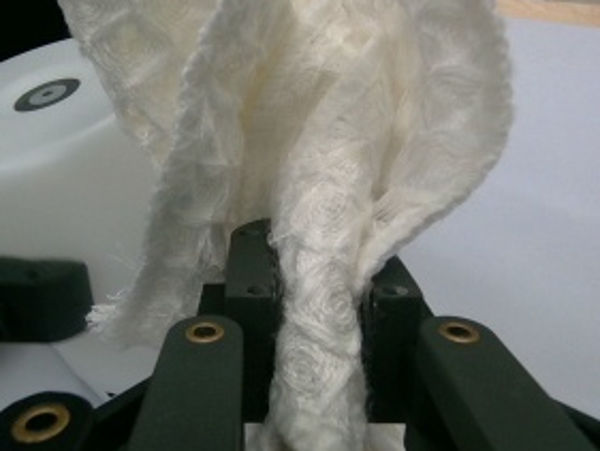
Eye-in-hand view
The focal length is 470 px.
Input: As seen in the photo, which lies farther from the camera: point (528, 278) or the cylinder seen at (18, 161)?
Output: That's point (528, 278).
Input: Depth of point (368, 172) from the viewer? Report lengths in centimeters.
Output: Maybe 9.0 cm.
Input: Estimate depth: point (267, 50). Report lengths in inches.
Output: It's about 3.6 in away.
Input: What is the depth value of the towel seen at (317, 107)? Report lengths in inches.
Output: Depth: 3.6 in.
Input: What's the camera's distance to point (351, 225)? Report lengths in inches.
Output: Depth: 3.4 in.
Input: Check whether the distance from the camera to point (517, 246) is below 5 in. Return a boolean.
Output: false
